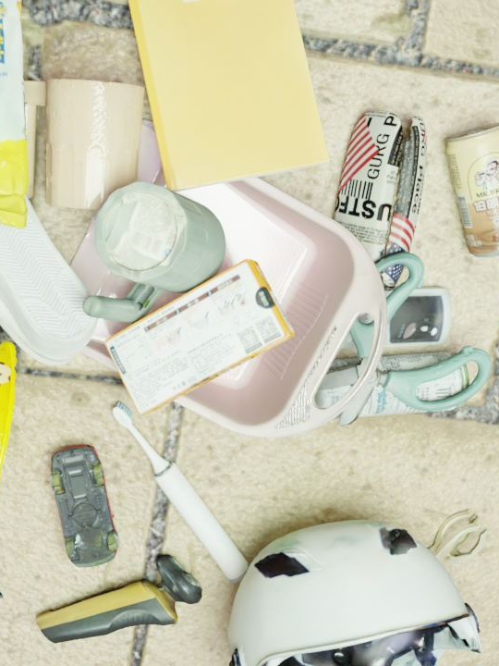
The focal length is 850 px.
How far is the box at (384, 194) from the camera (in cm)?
79.2
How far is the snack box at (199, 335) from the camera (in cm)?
73.3
